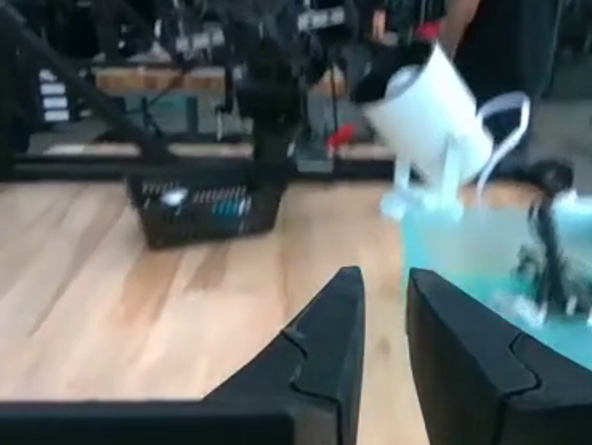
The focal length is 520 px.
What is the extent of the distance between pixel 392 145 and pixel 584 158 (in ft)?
12.386

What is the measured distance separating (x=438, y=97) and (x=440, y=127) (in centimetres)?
3.3

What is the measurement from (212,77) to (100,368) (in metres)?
1.408

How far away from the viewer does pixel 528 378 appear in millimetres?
61

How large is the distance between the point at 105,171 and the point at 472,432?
28.23 inches

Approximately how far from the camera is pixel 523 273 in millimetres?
454

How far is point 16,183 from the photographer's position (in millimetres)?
717

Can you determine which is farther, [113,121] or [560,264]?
[113,121]

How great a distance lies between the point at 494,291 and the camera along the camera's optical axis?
458 mm

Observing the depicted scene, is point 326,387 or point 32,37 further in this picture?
point 32,37

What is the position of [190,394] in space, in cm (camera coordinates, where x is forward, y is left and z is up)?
(34.6, 6.7, -11.0)

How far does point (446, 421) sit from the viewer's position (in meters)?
0.079

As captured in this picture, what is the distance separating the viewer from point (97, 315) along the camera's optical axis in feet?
1.412

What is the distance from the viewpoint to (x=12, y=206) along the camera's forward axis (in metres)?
0.644

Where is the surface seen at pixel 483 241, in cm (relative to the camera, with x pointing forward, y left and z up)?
(46.9, -17.3, -1.8)

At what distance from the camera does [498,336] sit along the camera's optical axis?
0.072 meters

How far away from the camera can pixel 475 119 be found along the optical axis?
566mm

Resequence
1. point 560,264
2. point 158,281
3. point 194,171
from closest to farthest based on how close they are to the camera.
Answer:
point 560,264 < point 158,281 < point 194,171

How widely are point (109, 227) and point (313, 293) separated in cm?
25.7

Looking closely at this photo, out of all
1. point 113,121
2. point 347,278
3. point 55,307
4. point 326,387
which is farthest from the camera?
point 113,121

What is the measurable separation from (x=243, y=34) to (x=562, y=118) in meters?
5.172

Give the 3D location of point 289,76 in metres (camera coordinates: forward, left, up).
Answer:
(0.648, 0.007, 0.181)

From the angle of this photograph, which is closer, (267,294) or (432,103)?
(267,294)
